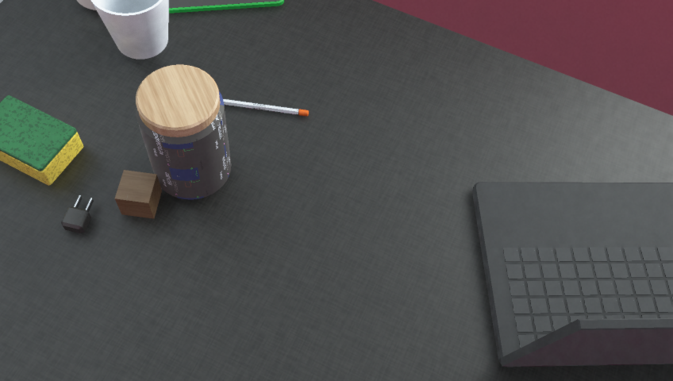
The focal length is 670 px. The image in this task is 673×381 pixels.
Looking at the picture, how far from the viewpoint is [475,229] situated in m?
0.740

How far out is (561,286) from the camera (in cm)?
70.0

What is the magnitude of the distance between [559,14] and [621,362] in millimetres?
729

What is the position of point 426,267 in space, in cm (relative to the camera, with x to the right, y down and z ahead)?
(9.5, 8.2, 71.3)

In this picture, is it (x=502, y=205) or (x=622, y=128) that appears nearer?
(x=502, y=205)

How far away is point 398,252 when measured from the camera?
2.359 feet

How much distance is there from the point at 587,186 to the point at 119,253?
51.8cm

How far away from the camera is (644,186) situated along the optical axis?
2.523 ft

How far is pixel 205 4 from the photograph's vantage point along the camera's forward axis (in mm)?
864

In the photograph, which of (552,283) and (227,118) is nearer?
(552,283)

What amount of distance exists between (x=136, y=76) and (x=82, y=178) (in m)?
0.148

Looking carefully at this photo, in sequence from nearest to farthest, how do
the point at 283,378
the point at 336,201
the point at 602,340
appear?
the point at 602,340
the point at 283,378
the point at 336,201

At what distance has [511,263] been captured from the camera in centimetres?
70.9

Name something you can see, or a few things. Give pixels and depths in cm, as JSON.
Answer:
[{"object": "charger", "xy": [77, 217], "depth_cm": 69.5}, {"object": "sponge", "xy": [36, 140], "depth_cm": 71.4}, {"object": "cube", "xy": [138, 194], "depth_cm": 69.2}, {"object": "pencil", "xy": [266, 107], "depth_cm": 79.3}]

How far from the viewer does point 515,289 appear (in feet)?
2.276

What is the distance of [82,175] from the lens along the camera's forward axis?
73.8 cm

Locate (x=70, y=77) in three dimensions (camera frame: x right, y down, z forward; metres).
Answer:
(-0.317, -0.135, 0.802)

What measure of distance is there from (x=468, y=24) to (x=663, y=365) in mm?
797
